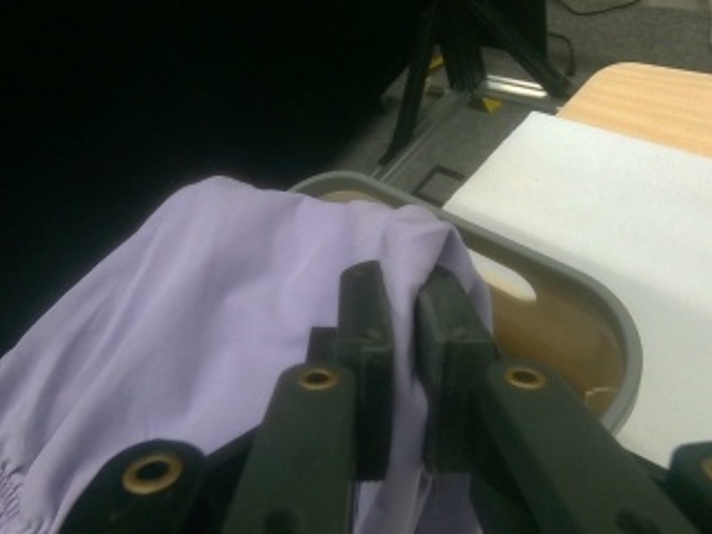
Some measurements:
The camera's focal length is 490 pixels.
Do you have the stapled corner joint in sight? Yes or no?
no
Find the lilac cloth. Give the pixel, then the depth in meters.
(248, 290), 0.155 m
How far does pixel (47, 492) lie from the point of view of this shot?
0.138 m
